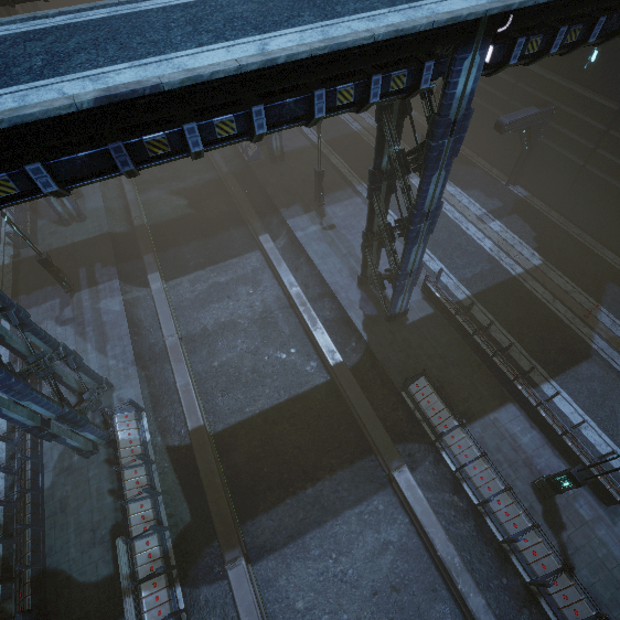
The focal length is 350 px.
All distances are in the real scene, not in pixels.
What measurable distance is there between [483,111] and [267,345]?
20584mm

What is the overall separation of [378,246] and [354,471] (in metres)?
9.81

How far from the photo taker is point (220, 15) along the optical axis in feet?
23.2

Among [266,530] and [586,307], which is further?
[586,307]

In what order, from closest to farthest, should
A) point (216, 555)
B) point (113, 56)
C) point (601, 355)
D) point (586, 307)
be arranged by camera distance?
point (113, 56) < point (216, 555) < point (601, 355) < point (586, 307)

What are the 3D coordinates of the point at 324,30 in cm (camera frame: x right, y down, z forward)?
(27, -509, 637)

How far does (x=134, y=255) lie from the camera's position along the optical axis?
21.6 meters

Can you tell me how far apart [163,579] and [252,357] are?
8884 millimetres

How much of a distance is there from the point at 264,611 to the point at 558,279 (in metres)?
19.4

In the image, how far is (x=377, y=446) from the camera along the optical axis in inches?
555

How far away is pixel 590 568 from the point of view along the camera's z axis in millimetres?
11343

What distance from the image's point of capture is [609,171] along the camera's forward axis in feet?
57.7

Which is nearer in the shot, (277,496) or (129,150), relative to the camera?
(129,150)

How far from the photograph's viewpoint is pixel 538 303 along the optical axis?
1727 cm

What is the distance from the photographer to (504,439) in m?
13.7

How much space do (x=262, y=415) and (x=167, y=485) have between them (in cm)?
446

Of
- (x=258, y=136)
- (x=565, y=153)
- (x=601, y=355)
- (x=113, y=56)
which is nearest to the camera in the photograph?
(x=113, y=56)

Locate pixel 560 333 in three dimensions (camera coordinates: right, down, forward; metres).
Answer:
(11.61, 1.09, 16.26)

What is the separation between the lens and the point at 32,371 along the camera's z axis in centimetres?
1046

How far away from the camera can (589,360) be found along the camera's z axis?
15.5m

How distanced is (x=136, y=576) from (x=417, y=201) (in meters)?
14.8

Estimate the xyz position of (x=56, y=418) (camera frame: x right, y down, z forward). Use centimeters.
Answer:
(-801, 344, 1127)

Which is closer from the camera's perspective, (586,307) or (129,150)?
(129,150)
